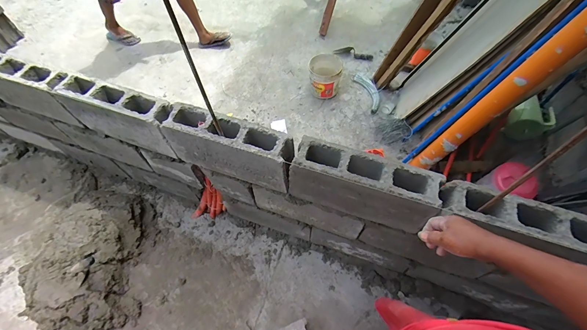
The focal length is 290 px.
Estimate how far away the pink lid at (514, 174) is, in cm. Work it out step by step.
Opposite edges: (493, 172), (538, 185)
Actual span ≈ 18.9 cm
Apparent span = √((538 - 493)² + (185 - 172)²) = 47 px
Distance = focal length · actual span / apparent span = 290 · 18.9 / 47 = 116.6 cm
